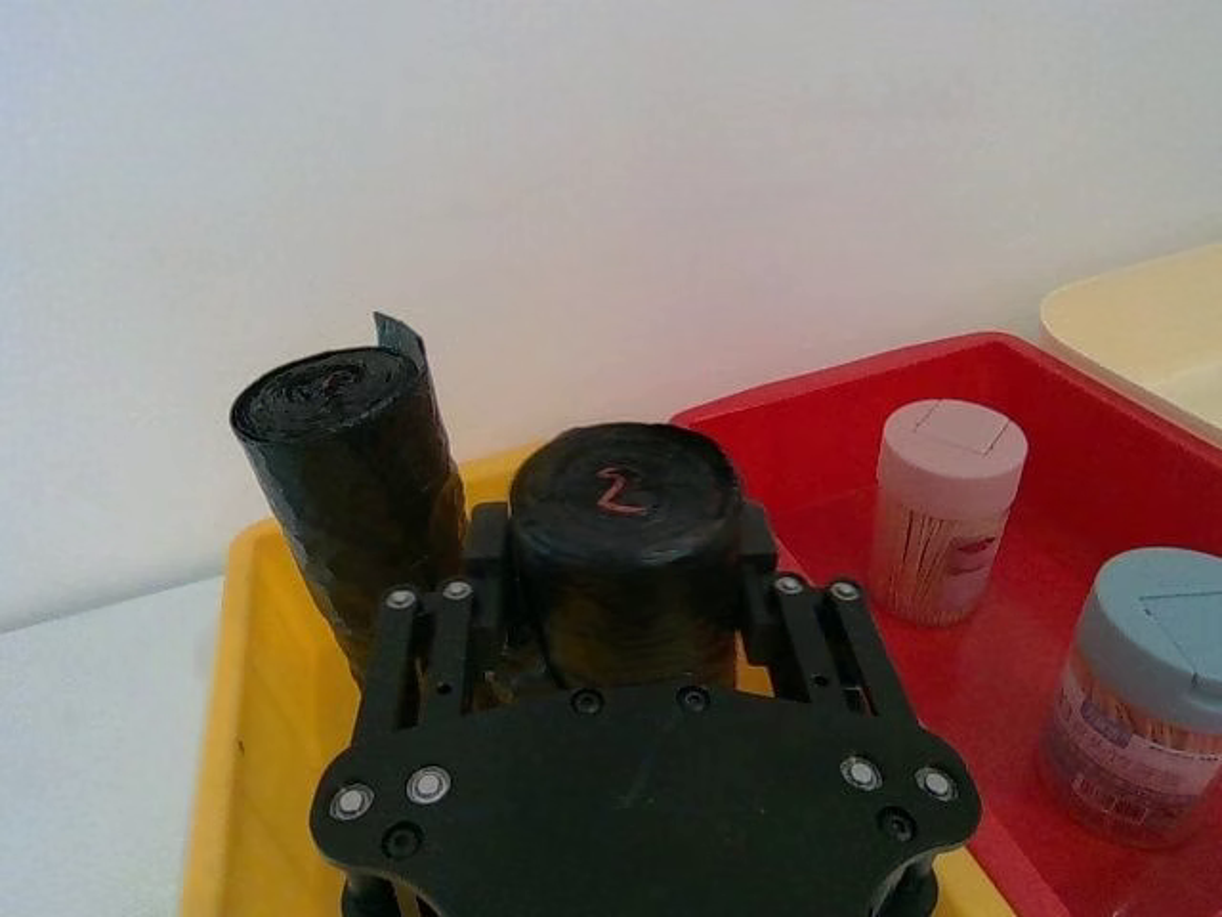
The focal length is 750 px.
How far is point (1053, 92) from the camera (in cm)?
38.9
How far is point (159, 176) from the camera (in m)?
0.296
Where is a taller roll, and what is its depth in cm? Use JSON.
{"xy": [625, 511], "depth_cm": 15.1}
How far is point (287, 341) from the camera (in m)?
0.351
